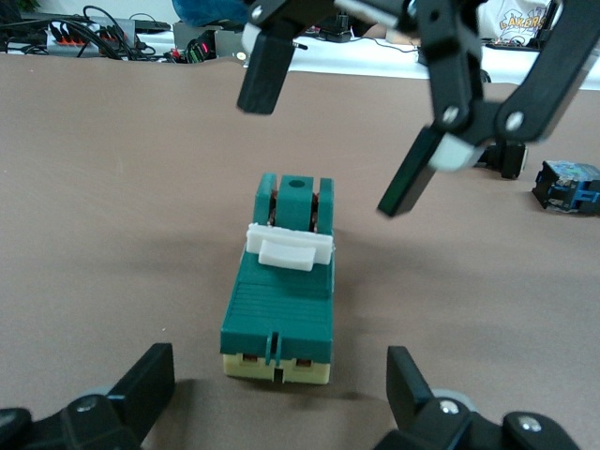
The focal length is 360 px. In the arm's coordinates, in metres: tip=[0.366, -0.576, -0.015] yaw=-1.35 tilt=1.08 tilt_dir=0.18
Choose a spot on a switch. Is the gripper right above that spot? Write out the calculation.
Switch: pixel (281, 299)
Where the gripper would land: (280, 366)
Offset right in the image ≈ -0.001 m
Offset up in the image ≈ 0.005 m
Image right, in the arm's axes = (cos(yaw), sin(yaw)) = (cos(-1.35), sin(-1.35)) = (0.219, -0.976)
Image up, in the arm's axes = (-sin(yaw), cos(yaw)) = (0.976, 0.219)
Move = offset right * image right + offset up * image up = -0.001 * (0.219, -0.976) + 0.005 * (0.976, 0.219) = (0.005, 0.002) m
Target = tip + move = (0.366, -0.576) + (0.005, 0.002) = (0.371, -0.574) m
Length of the move = sqrt(0.005^2 + 0.002^2) = 0.005 m
Lined up (within 0.02 m)? 0.005 < 0.02, so yes
